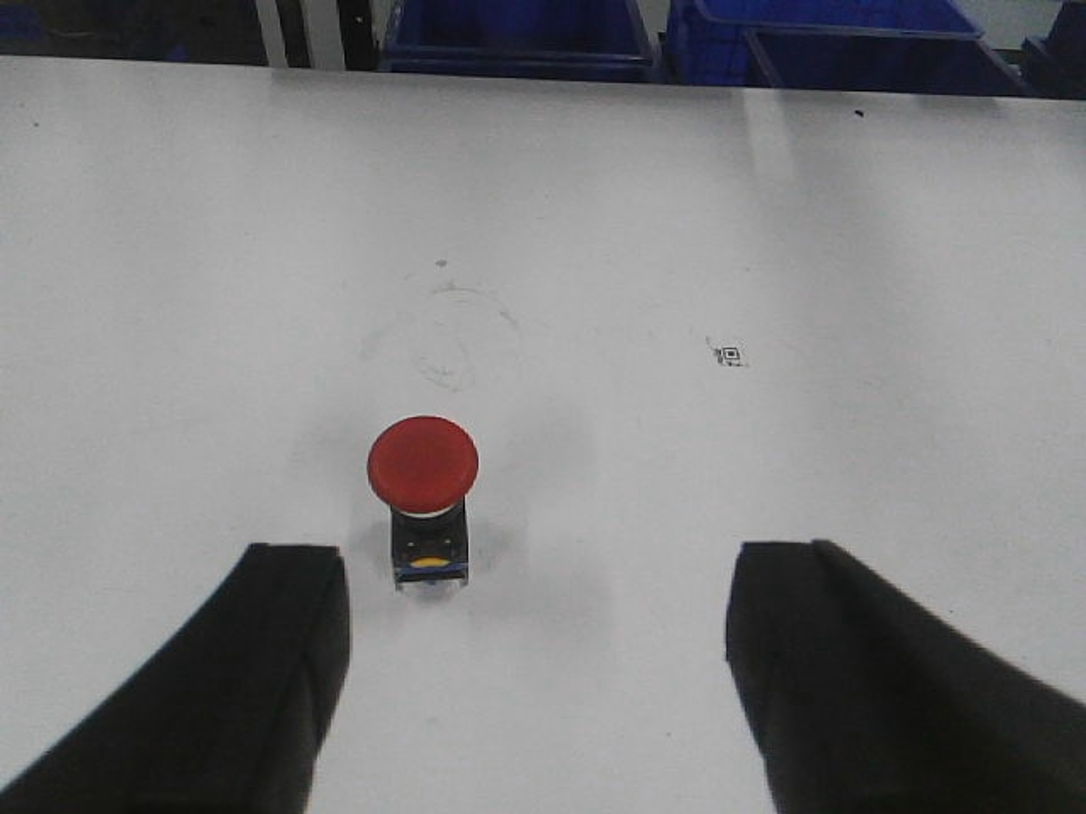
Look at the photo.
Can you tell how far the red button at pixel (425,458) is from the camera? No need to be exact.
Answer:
Around 29 cm
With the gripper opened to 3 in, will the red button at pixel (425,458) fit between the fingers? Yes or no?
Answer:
Yes
